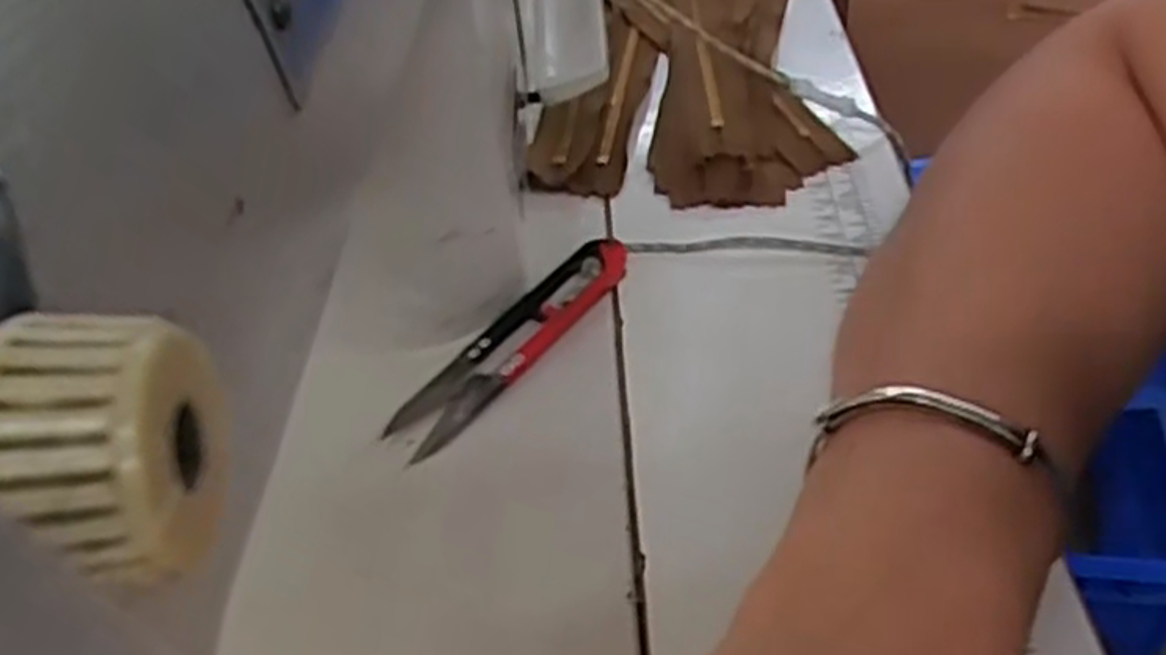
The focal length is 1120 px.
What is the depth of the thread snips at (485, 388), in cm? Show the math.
Edges: (408, 461), (626, 261)
Physical size: about 9.6 cm
Size in the image = sqrt((626 - 408)^2 + (461 - 261)^2) = 296 px
Distance = focal length * physical size / size in the image = 1120 * 9.6 / 296 = 36.3 cm
